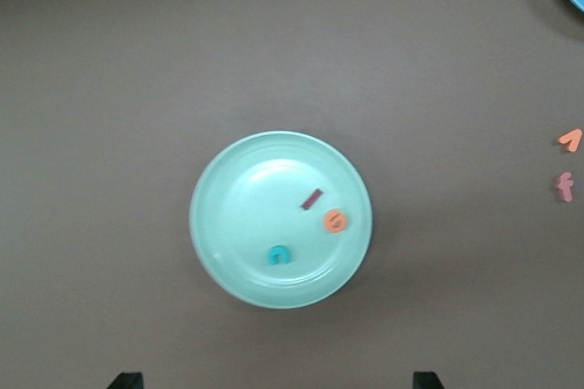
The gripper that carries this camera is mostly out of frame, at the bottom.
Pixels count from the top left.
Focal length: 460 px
> how much do we translate the arm in the plane normal to the approach direction to target the green plate seen at x=242, y=186
A. 6 cm to the left and 6 cm down
B. 6 cm to the right and 6 cm up
C. 6 cm to the right and 6 cm down
D. 6 cm to the left and 6 cm up
D. 6 cm to the left and 6 cm up
> What's the forward offset of the green plate seen at x=242, y=186 from the fingertips along the tool axis?
A. 62 cm
B. 35 cm
B. 35 cm
